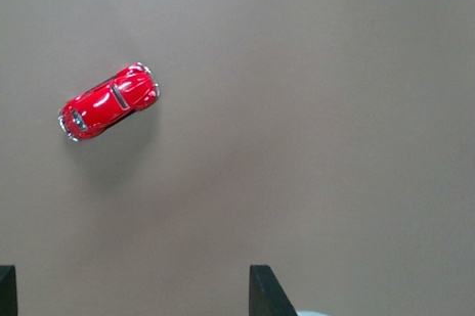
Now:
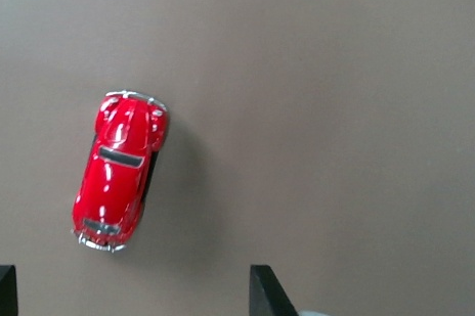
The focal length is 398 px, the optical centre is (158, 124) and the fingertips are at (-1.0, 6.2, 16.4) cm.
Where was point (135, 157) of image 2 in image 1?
[125, 104]
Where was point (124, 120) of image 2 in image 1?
[135, 81]
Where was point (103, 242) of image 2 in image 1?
[69, 130]
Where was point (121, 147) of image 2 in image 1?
[123, 92]
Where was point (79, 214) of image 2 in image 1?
[71, 105]
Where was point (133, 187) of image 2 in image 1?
[110, 117]
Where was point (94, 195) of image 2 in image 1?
[87, 103]
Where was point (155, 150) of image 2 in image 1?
[135, 109]
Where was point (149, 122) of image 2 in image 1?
[146, 94]
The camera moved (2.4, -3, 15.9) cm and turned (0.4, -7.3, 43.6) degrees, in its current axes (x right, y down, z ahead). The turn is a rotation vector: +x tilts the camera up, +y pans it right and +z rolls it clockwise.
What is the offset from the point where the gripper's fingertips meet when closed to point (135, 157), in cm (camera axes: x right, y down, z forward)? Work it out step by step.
In image 1: (125, 104)
Lens distortion: small
With the camera's turn undone = (125, 104) rotated by (-0.4, 7.3, -43.6) degrees = (167, 116)
Disparity in y = 116 − 157 = -41 px
Pixels from centre = 116 − 124 = -8 px
Depth = (focal length × move down − pixels from centre × move ahead) / disparity = (398 × (-3) − (-8) × 15.9) / (-41) = (-1194 − (-127.2)) / (-41) = -1066.8 / (-41) = 26.0 cm
Right of the camera = (x − centre x) × depth / focal length = (135 − 158) × 26.0 / 398 = -1.5 cm
Down from the camera = (y − centre y) × depth / focal length = (157 − 124) × 26.0 / 398 = 2.2 cm
Offset = (right, down, depth) − fingertips = (-1.5, 2.2, 26.0) − (-1.0, 6.2, 16.4) = (-0.5, -4.0, 9.6) cm
Between the fingers? no
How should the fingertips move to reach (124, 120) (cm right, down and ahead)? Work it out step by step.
In image 1: (135, 81)
Lens distortion: small
With the camera's turn undone = (135, 81) rotated by (-0.4, 7.3, -43.6) degrees = (159, 93)
Disparity in x = 159 − 124 = 35 px
Pixels from centre = 159 − 158 = 1 px
Depth = (focal length × move right − pixels from centre × move ahead) / disparity = (398 × 2.4 − 1 × 15.9) / 35 = (955.2 − 15.9) / 35 = 939.3 / 35 = 26.8 cm
Right of the camera = (x − centre x) × depth / focal length = (124 − 158) × 26.8 / 398 = -2.3 cm
Down from the camera = (y − centre y) × depth / focal length = (120 − 124) × 26.8 / 398 = -0.3 cm
Offset = (right, down, depth) − fingertips = (-2.3, -0.3, 26.8) − (-1.0, 6.2, 16.4) = (-1.3, -6.5, 10.4) cm
Between the fingers? no
